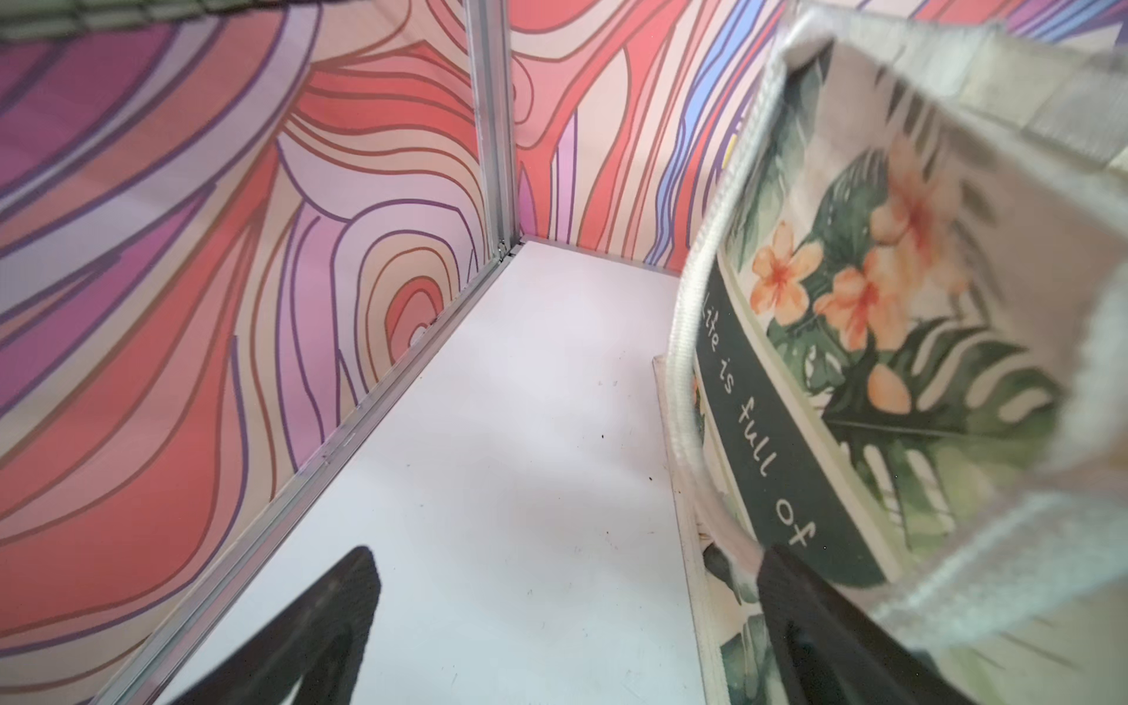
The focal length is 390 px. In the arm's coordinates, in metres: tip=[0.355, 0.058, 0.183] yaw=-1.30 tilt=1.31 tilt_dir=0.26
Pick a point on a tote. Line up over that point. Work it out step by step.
Tote: at (895, 400)
Going straight down, the gripper lands: below the image
Error right in the image ≈ 0.105 m
Error up in the image ≈ 0.047 m
Image right, in the arm's axes = (cos(yaw), sin(yaw)) = (cos(-1.30), sin(-1.30)) = (0.267, -0.964)
Image up, in the arm's axes = (-sin(yaw), cos(yaw)) = (0.964, 0.267)
Move = error right × image right + error up × image up = 0.105 × (0.267, -0.964) + 0.047 × (0.964, 0.267) = (0.073, -0.089) m
Goal = tip + move = (0.355, 0.058) + (0.073, -0.089) = (0.428, -0.031) m
Length of the move = √(0.073² + (-0.089)²) = 0.115 m
Lined up before moving (within 0.02 m)? 0.115 ≥ 0.02, so no
